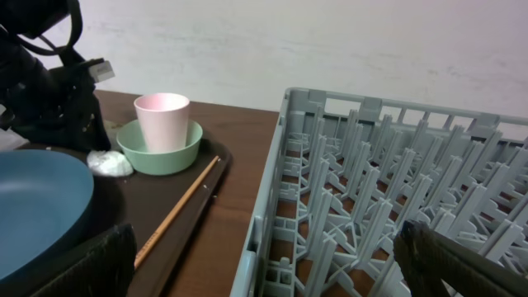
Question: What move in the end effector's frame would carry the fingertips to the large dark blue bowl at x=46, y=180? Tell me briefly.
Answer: It's 268 mm left, 102 mm down and 208 mm forward.

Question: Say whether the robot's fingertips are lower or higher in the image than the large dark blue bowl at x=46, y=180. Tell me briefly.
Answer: The robot's fingertips are lower in the image.

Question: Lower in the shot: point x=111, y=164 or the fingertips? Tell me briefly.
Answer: The fingertips are lower in the shot.

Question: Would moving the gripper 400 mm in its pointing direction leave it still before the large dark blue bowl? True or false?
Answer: false

